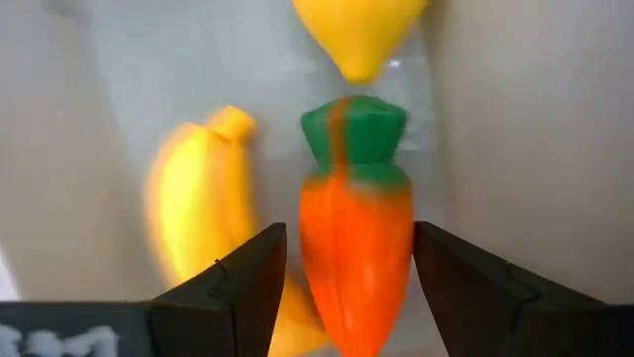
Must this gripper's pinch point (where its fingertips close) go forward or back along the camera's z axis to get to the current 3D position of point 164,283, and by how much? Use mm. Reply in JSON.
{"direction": "forward", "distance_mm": 19}

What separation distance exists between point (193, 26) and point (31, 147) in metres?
0.070

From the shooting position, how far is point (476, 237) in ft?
0.400

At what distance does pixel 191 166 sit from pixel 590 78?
140 mm

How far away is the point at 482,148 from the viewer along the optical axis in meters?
0.116

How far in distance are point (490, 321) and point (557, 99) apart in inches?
3.55

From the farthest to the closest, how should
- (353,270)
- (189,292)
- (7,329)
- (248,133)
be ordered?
(248,133), (353,270), (189,292), (7,329)

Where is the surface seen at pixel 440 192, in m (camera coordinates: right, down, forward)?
(0.045, 0.005, 0.119)

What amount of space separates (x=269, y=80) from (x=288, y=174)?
0.110 ft

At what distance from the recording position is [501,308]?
0.202 feet

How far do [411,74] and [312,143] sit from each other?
44 mm

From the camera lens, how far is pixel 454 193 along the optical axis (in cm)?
11.9

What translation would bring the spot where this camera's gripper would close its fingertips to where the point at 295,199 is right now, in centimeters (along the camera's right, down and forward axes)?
(-1.9, -1.1, 0.8)

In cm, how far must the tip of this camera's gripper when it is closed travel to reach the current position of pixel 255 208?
3.6

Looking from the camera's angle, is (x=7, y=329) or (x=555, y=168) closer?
(x=7, y=329)

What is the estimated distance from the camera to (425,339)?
0.121 meters

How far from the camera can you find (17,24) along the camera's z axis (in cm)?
10.7

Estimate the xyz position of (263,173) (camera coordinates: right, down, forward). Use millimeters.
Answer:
(-20, -2, 118)

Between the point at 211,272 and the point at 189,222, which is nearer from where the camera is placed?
the point at 211,272

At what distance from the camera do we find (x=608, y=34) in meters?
0.109

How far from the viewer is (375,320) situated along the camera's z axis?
3.54 inches

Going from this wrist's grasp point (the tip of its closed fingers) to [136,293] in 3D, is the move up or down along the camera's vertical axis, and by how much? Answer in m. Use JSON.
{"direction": "down", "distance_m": 0.025}

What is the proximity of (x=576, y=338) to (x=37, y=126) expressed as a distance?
15.5cm

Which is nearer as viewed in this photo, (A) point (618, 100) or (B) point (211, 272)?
(B) point (211, 272)

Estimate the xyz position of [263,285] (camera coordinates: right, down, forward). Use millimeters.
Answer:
(-13, 25, 76)

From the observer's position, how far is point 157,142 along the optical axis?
11.7cm

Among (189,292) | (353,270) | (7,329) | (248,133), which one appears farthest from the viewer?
(248,133)
